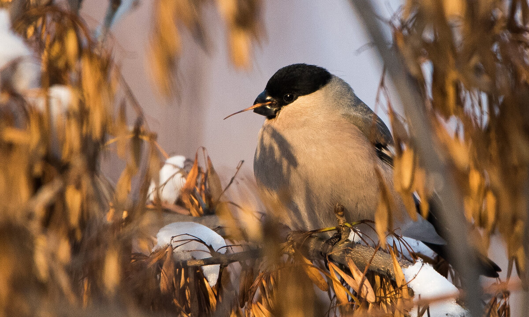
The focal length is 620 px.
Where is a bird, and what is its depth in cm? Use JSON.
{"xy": [328, 156], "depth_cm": 26.9}
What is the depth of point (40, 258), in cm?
20.8
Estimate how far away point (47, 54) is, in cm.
24.0
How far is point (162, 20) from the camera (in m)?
0.179
